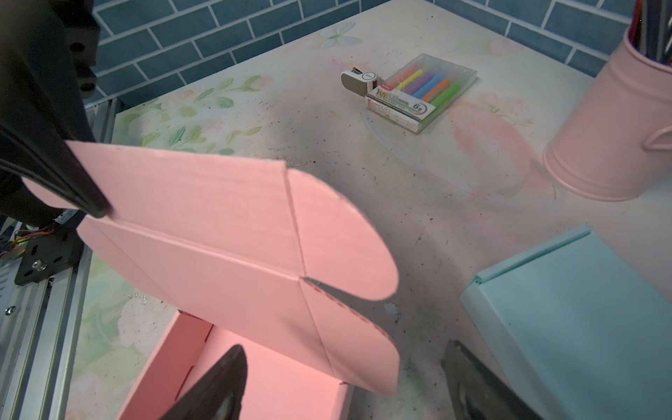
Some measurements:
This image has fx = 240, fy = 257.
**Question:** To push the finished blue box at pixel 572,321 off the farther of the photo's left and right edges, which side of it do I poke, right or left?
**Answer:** Right.

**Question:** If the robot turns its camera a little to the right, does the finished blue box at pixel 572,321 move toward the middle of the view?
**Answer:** Yes.

